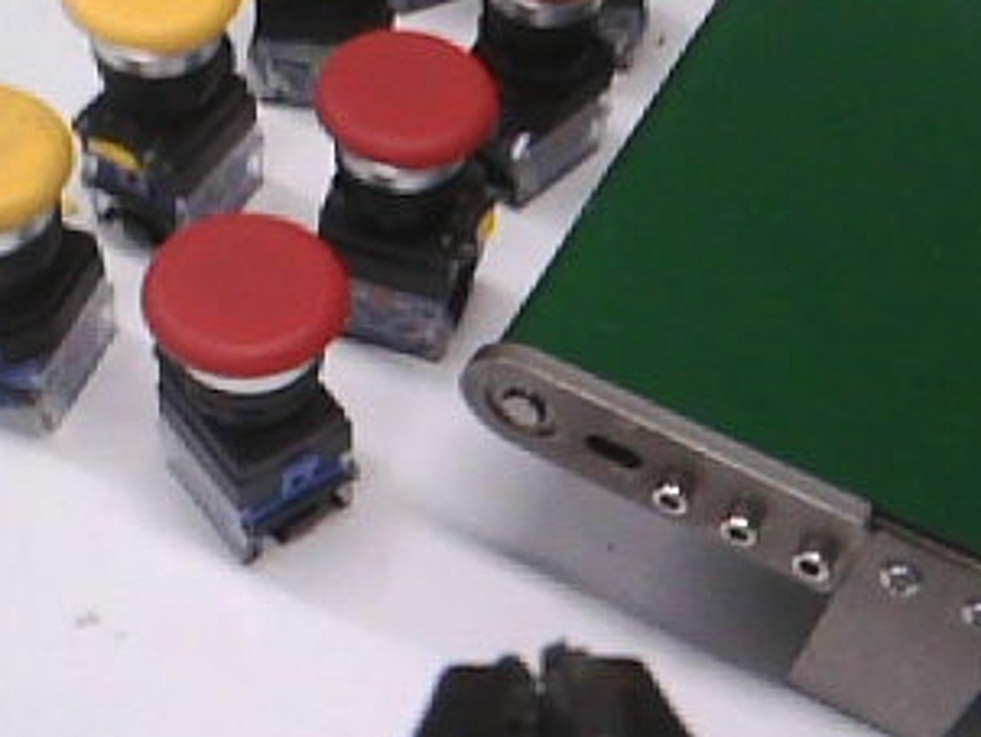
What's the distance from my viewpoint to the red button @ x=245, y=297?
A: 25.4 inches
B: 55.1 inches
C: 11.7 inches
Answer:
C: 11.7 inches
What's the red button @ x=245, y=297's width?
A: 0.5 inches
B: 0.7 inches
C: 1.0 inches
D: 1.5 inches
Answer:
D: 1.5 inches
